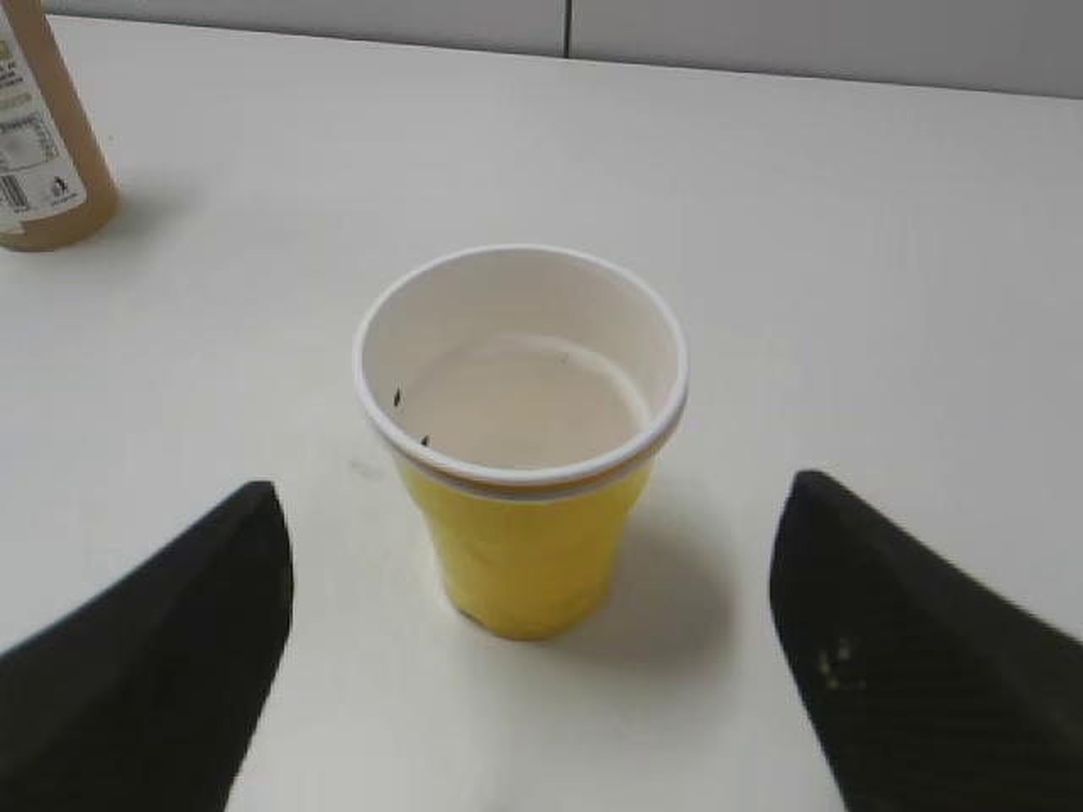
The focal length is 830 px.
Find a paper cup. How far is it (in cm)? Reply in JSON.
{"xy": [520, 371], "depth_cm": 20.5}
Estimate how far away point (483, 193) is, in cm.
35.1
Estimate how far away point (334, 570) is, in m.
0.227
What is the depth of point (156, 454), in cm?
25.5
